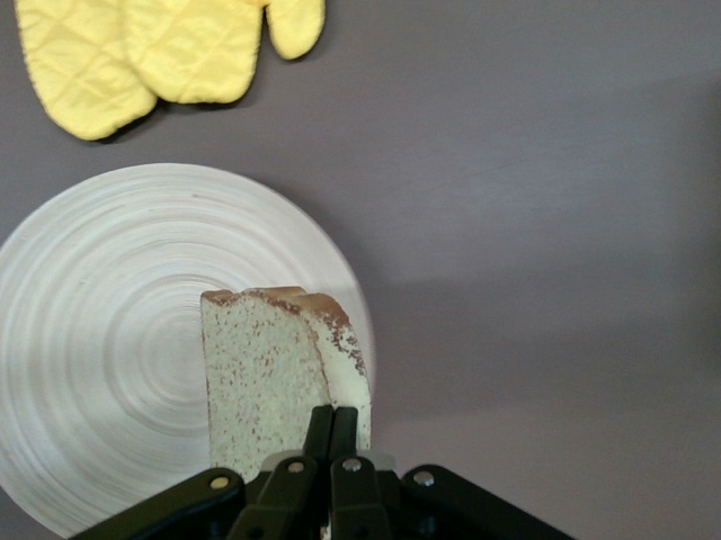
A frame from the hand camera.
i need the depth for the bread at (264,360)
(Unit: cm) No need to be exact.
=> approx. 18 centimeters
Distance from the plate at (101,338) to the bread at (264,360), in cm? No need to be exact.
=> approx. 23 centimeters
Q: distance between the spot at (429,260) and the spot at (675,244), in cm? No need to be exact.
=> approx. 22 centimeters
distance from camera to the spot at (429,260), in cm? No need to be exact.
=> approx. 37 centimeters
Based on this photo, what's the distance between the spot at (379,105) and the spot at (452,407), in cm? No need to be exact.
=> approx. 27 centimeters
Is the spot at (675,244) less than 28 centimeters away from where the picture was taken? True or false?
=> false
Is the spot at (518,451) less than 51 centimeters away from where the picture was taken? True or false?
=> true
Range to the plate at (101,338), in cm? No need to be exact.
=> approx. 34 centimeters
